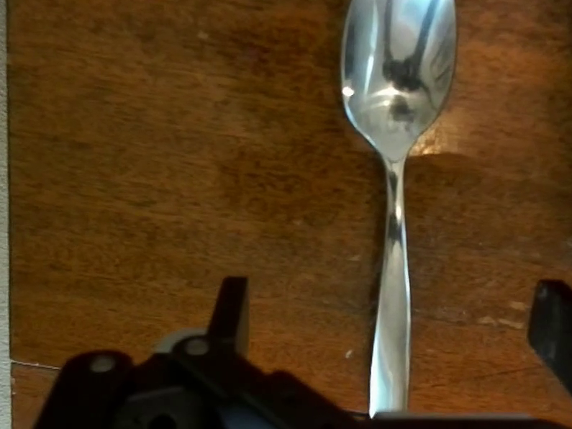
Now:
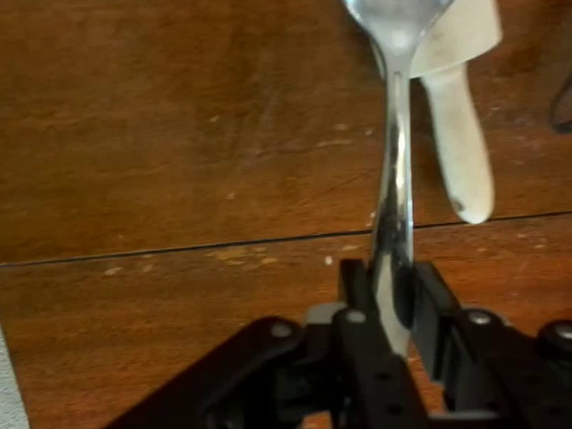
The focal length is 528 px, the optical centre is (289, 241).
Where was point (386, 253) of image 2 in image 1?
moved
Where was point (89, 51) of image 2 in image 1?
[221, 140]
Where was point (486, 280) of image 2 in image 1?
out of view
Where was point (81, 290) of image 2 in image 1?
hidden
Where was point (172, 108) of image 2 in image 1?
[305, 232]
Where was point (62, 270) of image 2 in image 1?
hidden
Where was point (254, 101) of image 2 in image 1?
[414, 248]
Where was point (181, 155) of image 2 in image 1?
[298, 291]
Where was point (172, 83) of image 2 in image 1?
[315, 202]
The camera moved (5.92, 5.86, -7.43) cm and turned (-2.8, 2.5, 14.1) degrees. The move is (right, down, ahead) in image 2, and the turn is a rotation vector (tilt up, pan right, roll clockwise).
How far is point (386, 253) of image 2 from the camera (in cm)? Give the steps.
In image 1: it moved, so can't triangulate
Depth ≈ 16.9 cm
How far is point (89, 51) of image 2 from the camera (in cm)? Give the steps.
In image 1: (221, 140)
Lens distortion: small
With the camera's turn undone = (221, 140) rotated by (2.8, -2.5, -14.1) degrees = (171, 135)
Shift in y = 135 - 51 = 84 px
Pixels from centre = 135 - 241 = -106 px
Depth = (focal length · move down - pixels from centre · move ahead) / shift = (528 · 5.86 - (-106) · (-7.43)) / 84 = (3094.08 - 787.58) / 84 = 2306.5 / 84 = 27.5 cm
